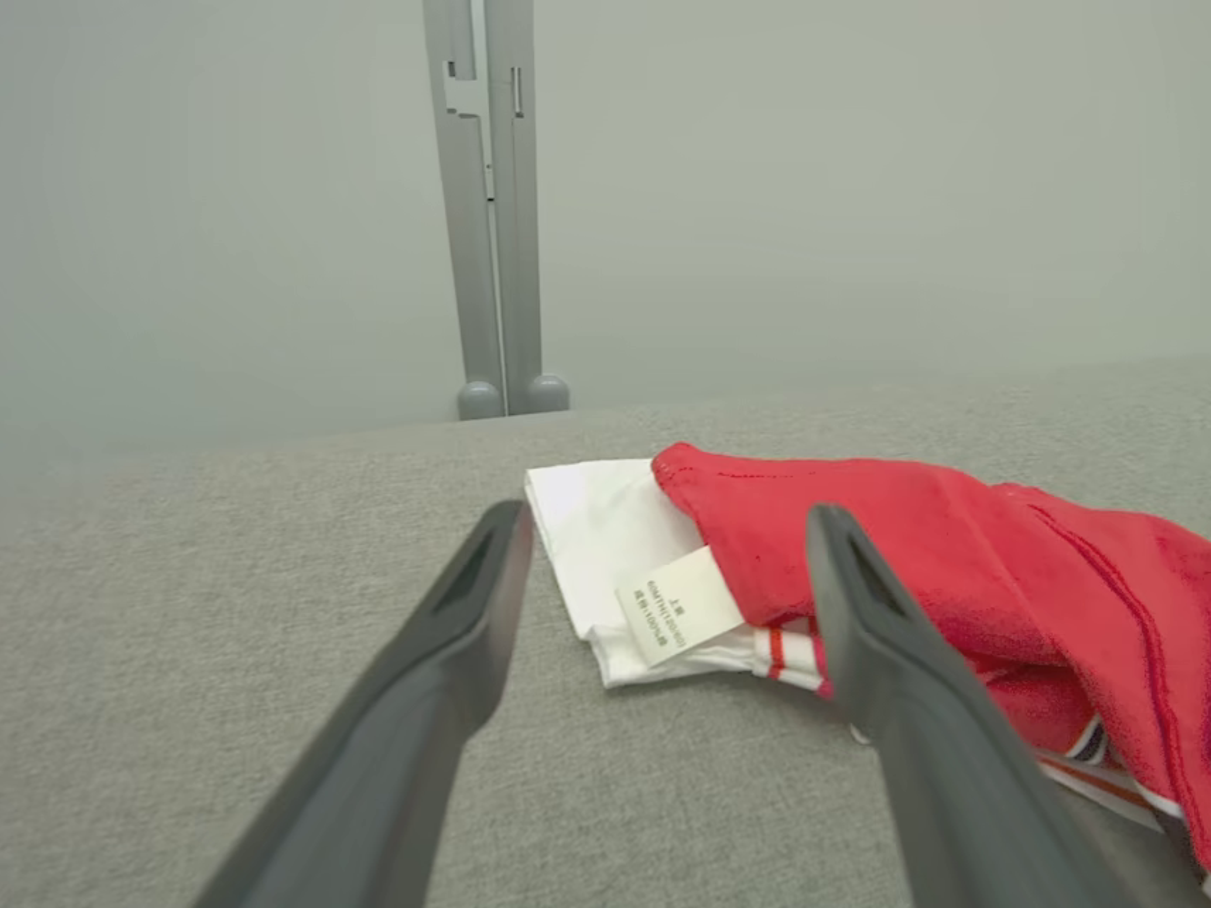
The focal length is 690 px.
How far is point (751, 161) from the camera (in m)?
0.605
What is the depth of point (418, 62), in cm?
49.8
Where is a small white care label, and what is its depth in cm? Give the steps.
Pixel: (678, 609)
Edge pixels: (629, 629), (723, 584)
Apparent span = sqrt((723 - 629)^2 + (629 - 584)^2) = 104 px
True span ≈ 3.1 cm
Depth = focal length * true span / apparent span = 690 * 3.1 / 104 = 20.6 cm
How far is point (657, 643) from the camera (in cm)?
20.1
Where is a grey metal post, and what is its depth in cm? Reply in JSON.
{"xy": [493, 213], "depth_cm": 57.3}
